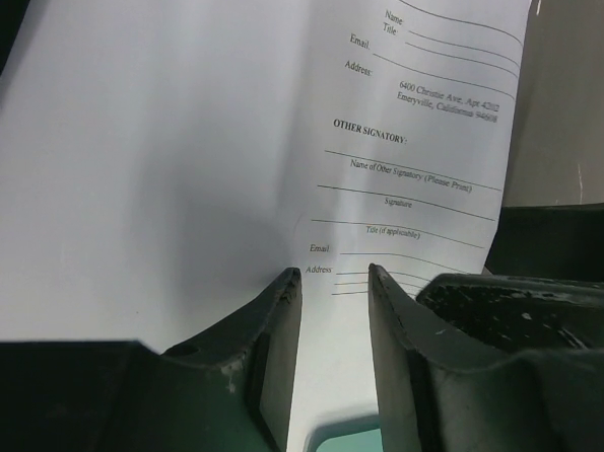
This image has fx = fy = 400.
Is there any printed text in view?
Yes, there is black printed text on a white page.

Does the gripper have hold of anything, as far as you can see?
Nothing clearly held between its fingers

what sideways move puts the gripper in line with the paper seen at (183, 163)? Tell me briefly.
4.5 cm to the left, approximately.

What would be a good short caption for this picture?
Dark gripper over a printed form

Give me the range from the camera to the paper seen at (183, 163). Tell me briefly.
I'd estimate 11.9 cm.

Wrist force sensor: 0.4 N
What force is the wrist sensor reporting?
0.4 N

